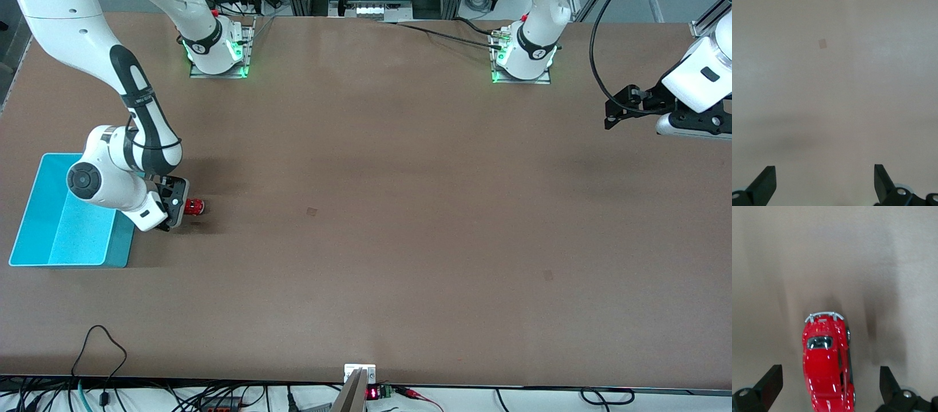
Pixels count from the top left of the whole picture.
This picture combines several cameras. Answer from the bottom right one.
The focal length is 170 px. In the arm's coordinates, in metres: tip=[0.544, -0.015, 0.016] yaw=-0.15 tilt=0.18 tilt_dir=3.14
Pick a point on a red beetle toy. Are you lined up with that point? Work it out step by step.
Red beetle toy: at (827, 365)
Going straight down, the gripper lands at: (832, 370)
Gap right in the image ≈ 0.000 m
Gap up in the image ≈ 0.013 m
Image right, in the arm's axes = (cos(yaw), sin(yaw)) = (cos(-0.15), sin(-0.15)) = (0.989, -0.149)
Image up, in the arm's axes = (-sin(yaw), cos(yaw)) = (0.149, 0.989)
Move = gap right × image right + gap up × image up = 0.000 × (0.989, -0.149) + 0.013 × (0.149, 0.989) = (0.002, 0.013) m
Target = tip + move = (0.544, -0.015) + (0.002, 0.013) = (0.546, -0.002) m
Length of the move = √(0.002² + 0.013²) = 0.013 m
Lined up (within 0.02 m)? 0.013 < 0.02, so yes
